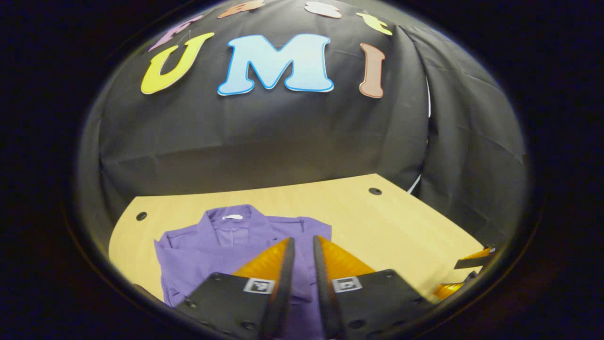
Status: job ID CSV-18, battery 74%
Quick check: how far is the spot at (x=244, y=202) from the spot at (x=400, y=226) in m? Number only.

0.478

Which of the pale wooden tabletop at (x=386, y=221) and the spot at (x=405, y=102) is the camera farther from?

spot at (x=405, y=102)

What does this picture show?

A wrist or gripper camera view of two gripper fingers over a purple collared garment on a pale wooden table, with colourful letters on a black cloth backdrop behind it.

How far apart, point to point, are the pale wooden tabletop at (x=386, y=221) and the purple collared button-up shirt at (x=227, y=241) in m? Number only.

0.411

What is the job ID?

CSV-18

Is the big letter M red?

No, it's light blue.

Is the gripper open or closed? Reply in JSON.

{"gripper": "open"}

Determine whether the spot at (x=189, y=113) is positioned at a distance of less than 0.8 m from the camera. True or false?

true

